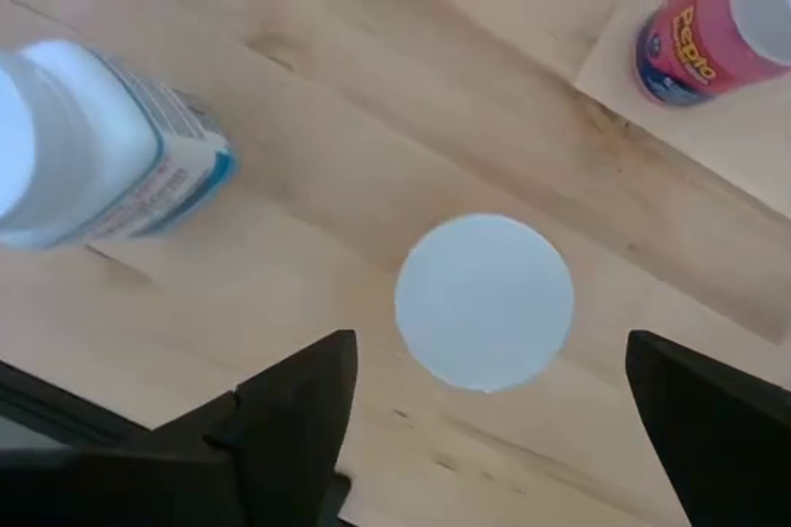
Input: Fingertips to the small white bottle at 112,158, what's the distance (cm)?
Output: 10.1 cm
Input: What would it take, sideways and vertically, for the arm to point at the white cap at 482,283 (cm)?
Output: 0.4 cm left and 1.3 cm up
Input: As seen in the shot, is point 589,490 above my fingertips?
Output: no
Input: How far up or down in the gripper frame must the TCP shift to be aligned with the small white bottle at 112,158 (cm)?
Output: 4.1 cm up
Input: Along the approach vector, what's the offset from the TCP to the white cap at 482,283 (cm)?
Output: 0.7 cm
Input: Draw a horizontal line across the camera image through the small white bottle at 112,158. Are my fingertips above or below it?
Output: below
